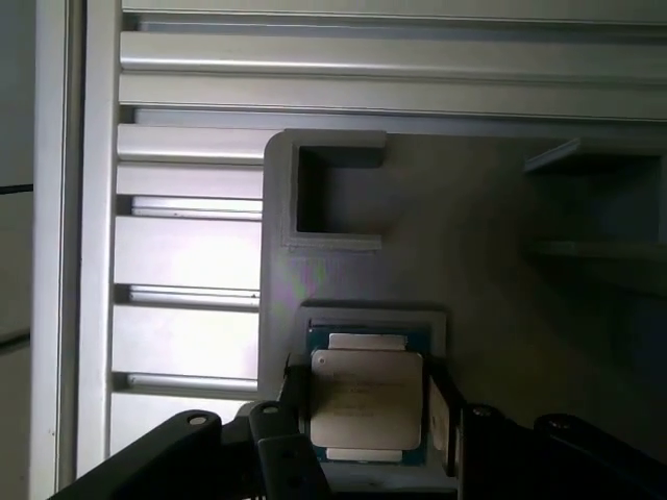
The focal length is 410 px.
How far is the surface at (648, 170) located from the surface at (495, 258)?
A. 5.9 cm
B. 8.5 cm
A.
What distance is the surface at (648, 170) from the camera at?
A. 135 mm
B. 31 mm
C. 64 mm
A.
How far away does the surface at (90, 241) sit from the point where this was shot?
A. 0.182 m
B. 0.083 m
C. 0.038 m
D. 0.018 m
A.
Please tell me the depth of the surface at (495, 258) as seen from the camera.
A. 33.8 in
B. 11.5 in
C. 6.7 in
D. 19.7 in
C.
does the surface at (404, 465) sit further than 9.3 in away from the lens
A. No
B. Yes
A.
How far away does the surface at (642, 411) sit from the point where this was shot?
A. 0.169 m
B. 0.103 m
A.
